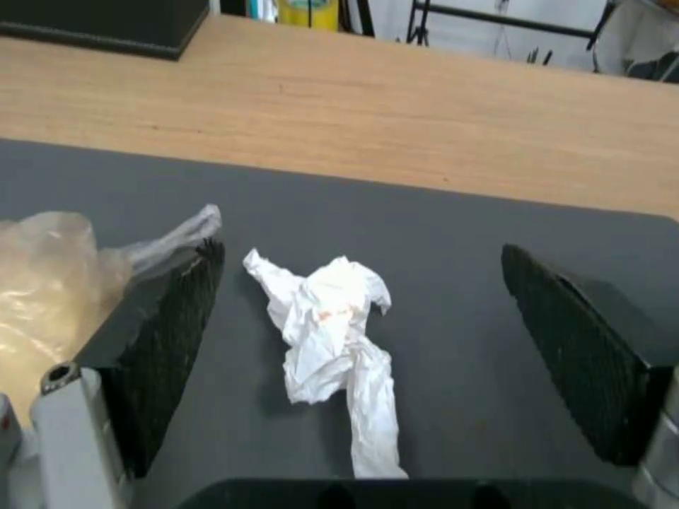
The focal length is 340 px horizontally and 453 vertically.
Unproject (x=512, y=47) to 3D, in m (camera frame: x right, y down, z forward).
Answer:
(1.234, -1.127, 2.483)

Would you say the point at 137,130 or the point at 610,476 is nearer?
the point at 610,476

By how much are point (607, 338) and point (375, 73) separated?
32.9cm

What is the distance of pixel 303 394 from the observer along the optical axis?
145 millimetres

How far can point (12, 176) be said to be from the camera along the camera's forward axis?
0.207 metres

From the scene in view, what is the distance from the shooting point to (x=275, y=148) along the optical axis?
26.2cm

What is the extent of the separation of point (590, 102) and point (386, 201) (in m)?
0.329

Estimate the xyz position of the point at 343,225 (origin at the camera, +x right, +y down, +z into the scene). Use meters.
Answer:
(0.001, -0.014, 0.223)

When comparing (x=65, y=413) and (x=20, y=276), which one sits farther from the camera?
(x=20, y=276)

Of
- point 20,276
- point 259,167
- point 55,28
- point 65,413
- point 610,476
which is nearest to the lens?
point 65,413

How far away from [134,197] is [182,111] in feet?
0.284

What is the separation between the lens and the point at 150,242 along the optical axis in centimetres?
18.9

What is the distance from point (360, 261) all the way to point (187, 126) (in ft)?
0.528

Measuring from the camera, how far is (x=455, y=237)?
0.232m

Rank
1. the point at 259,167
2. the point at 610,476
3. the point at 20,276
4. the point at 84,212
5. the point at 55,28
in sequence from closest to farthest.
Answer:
the point at 20,276 → the point at 610,476 → the point at 84,212 → the point at 259,167 → the point at 55,28

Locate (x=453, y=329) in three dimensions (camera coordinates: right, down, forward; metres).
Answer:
(0.061, 0.031, 0.189)

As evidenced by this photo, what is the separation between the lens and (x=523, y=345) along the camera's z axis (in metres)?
0.189

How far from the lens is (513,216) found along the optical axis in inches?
9.97

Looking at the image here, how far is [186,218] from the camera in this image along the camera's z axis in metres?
0.207

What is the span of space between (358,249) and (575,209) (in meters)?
0.183

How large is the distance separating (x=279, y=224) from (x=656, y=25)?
1727 mm

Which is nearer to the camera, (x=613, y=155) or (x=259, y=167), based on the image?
(x=259, y=167)

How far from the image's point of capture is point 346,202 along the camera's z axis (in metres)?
0.236
